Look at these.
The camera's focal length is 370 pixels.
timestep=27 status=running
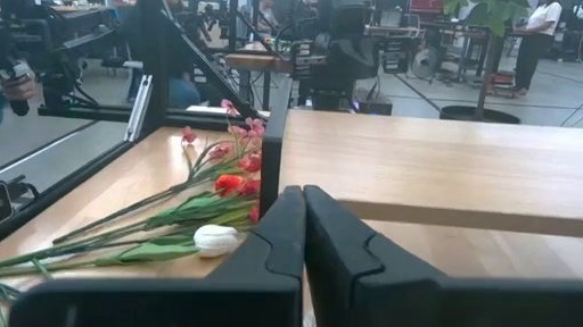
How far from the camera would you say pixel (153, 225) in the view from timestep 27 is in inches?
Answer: I'd estimate 16.3 in.
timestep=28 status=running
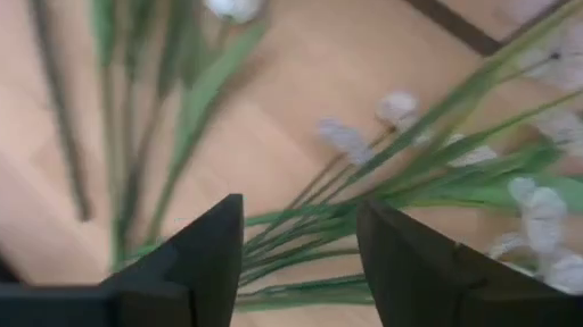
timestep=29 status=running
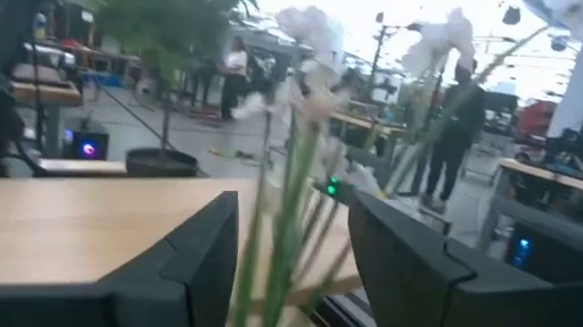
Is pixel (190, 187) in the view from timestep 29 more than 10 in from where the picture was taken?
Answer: yes
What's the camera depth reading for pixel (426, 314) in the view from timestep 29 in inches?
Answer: That's 2.9 in.
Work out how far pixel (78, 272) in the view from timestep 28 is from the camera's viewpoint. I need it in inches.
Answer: The depth is 8.8 in.
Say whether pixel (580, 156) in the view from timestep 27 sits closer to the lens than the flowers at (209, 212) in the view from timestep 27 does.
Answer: yes
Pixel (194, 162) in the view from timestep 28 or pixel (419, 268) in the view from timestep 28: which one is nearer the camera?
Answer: Pixel (419, 268) in the view from timestep 28 is nearer the lens.
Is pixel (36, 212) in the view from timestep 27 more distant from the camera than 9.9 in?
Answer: yes
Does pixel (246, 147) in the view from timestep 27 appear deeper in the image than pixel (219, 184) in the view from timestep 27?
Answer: yes
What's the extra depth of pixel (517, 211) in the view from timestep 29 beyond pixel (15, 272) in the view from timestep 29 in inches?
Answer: Pixel (517, 211) in the view from timestep 29 sits 91.4 in further back.
